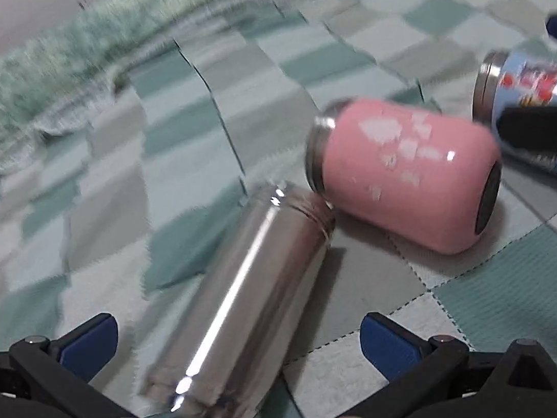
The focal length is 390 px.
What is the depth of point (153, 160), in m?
0.405
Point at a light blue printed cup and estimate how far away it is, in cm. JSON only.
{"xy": [549, 95], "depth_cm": 17.7}
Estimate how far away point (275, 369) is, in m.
0.185
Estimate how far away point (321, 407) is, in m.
0.180
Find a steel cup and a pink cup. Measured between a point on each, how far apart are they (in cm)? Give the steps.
Steel cup: at (241, 310), depth ≈ 18.5 cm
Pink cup: at (406, 172), depth ≈ 18.9 cm
Offset in the image plane ≈ 11.1 cm
Depth offset = 18.9 − 18.5 = 0.4 cm
Total distance = √(offset in the image plane² + depth offset²) = √(11.1² + 0.4²) = 11.1 cm
